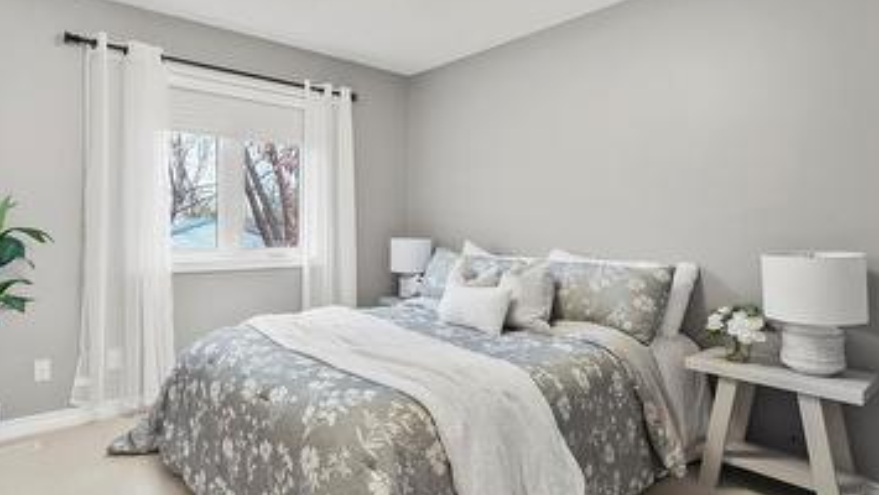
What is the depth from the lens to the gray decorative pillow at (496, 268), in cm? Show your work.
Edge pixels: (457, 261), (527, 263)
True size parallel to the image plane ≈ 42.8 cm
Size in the image = √((527 - 457)² + (263 - 261)²) = 70 px
Focal length ≈ 540 px
Depth = focal length · true size / size in the image = 540 · 42.8 / 70 = 330.2 cm
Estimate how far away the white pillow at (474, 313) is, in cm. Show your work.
Edge pixels: (437, 309), (509, 309)
True size parallel to the image plane ≈ 37.5 cm
Size in the image = 509 - 437 = 72 px
Depth = focal length · true size / size in the image = 540 · 37.5 / 72 = 281.2 cm
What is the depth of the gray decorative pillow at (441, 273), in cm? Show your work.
Edge pixels: (448, 248), (426, 297)
True size parallel to the image plane ≈ 37.7 cm
Size in the image = √((448 - 426)² + (297 - 248)²) = 54 px
Depth = focal length · true size / size in the image = 540 · 37.7 / 54 = 377.0 cm
